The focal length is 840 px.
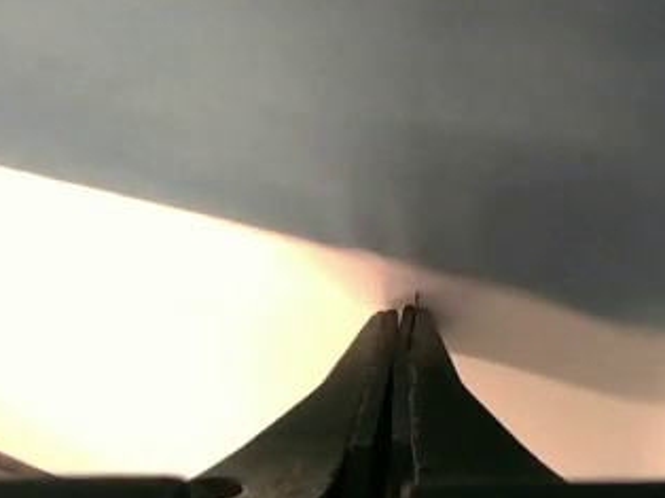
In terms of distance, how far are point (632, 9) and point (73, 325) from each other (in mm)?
157

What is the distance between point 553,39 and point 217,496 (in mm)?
69

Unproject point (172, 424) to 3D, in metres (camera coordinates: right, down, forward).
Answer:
(-0.039, 0.044, 0.216)

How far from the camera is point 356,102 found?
127 mm

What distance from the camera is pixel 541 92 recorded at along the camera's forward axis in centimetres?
11.0

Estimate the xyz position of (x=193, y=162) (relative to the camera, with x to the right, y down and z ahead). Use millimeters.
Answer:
(-24, -16, 154)

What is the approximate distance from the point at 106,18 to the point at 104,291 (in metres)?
0.071

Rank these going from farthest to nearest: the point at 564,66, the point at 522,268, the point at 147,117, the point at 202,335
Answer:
the point at 202,335 > the point at 147,117 > the point at 522,268 > the point at 564,66

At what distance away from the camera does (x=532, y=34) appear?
106mm

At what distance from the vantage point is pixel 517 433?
6.05 inches

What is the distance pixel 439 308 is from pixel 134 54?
0.068 m

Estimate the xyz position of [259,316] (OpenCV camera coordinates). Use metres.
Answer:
(-0.014, 0.013, 0.172)

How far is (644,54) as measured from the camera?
99 millimetres

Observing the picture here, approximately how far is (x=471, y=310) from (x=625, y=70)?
5.3cm

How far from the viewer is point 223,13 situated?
0.130 metres

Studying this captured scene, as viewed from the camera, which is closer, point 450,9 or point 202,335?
point 450,9

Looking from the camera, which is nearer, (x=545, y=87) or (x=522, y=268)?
(x=545, y=87)

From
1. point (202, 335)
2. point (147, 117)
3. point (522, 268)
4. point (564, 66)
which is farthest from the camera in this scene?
point (202, 335)

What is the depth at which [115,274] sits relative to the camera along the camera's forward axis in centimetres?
18.9

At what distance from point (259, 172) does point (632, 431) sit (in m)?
0.078

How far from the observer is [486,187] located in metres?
0.124

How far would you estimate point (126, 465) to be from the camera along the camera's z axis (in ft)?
0.794

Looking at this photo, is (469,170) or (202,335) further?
(202,335)
